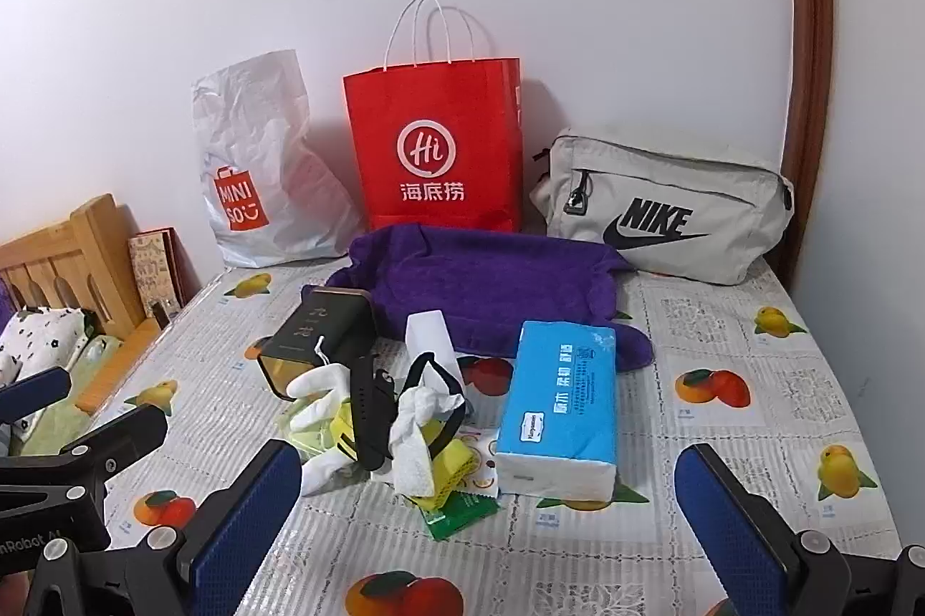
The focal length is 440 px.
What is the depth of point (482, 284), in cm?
57.0
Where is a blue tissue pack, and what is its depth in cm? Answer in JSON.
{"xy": [557, 433], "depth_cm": 30.6}
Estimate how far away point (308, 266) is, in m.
0.643
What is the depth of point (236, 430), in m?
0.389
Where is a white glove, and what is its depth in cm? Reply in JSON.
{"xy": [329, 379], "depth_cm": 36.5}
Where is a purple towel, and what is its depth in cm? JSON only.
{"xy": [489, 281], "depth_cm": 57.3}
